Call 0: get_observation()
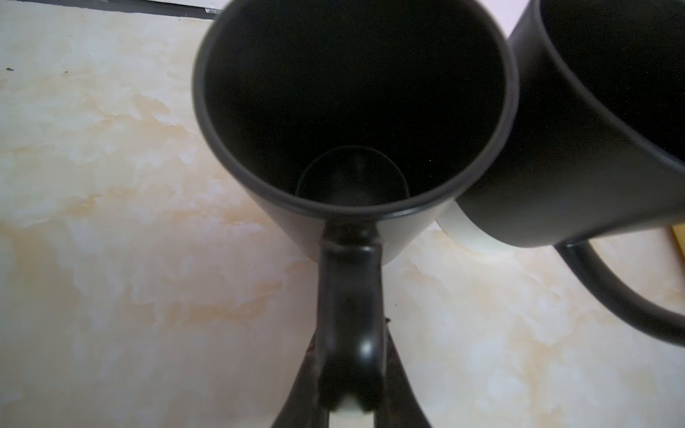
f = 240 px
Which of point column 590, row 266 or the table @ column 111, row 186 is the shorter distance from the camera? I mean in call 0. Point column 590, row 266
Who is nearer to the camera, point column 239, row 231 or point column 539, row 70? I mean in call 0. Point column 539, row 70
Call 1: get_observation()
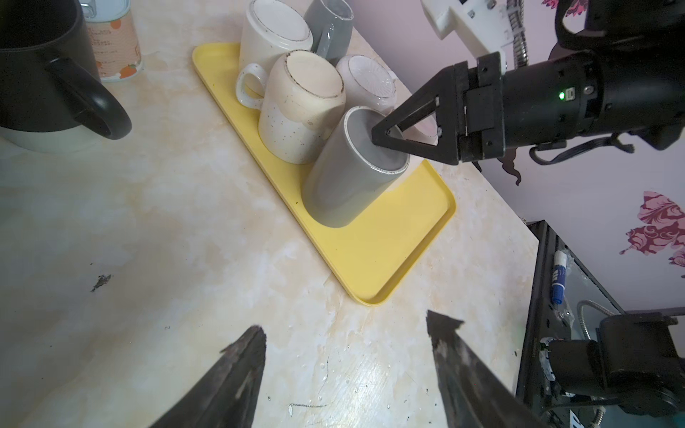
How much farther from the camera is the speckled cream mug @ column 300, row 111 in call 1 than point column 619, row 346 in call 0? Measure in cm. 10.7 cm
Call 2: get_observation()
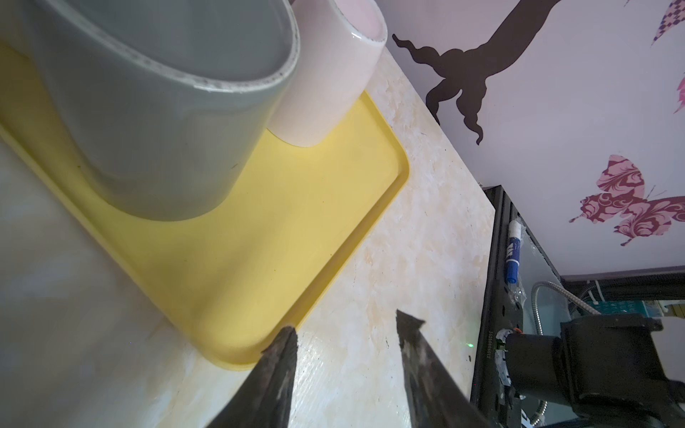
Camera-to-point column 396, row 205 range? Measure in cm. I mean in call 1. 36.6 cm
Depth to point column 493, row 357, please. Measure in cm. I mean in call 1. 33.1 cm
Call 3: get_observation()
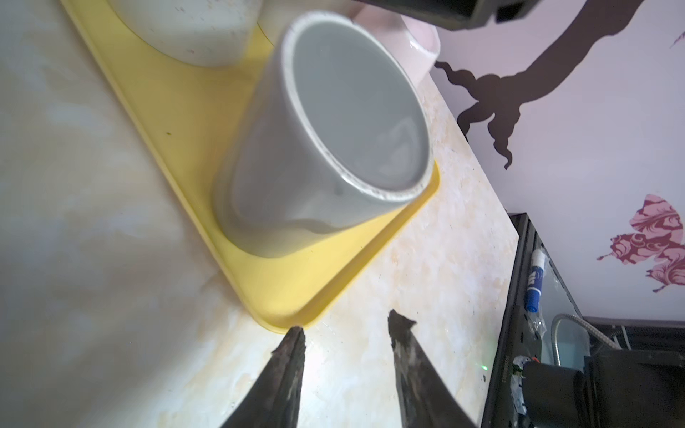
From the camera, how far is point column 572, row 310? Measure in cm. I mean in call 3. 49.1 cm
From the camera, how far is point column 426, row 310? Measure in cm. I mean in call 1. 31.3 cm
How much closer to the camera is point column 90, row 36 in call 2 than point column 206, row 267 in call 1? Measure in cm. 16.6 cm
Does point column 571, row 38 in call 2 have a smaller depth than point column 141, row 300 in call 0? No
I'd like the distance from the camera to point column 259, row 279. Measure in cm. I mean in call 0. 13.3 cm
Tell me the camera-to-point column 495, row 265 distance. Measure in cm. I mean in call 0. 14.9 cm
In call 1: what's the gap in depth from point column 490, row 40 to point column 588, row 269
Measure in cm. 38.1 cm
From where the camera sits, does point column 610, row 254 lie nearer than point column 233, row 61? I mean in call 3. No
